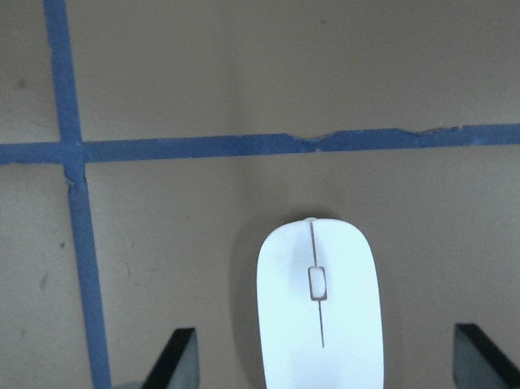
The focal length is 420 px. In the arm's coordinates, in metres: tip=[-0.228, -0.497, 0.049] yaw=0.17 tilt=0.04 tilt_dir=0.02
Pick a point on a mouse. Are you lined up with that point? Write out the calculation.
Mouse: pixel (319, 320)
Spot straight below the gripper: (315, 300)
Gap right in the picture ≈ 0.001 m
Gap up in the picture ≈ -0.009 m
Picture right, in the arm's axes = (cos(yaw), sin(yaw)) = (cos(0.17), sin(0.17)) = (0.986, 0.169)
Picture up, in the arm's axes = (-sin(yaw), cos(yaw)) = (-0.169, 0.986)
Move = gap right · picture right + gap up · picture up = 0.001 · (0.986, 0.169) + (-0.009) · (-0.169, 0.986) = (0.003, -0.009) m
Target = tip + move = (-0.228, -0.497) + (0.003, -0.009) = (-0.225, -0.506) m
Distance to move = √(0.003² + (-0.009)²) = 0.009 m
Lined up (within 0.02 m)? 0.009 < 0.02, so yes
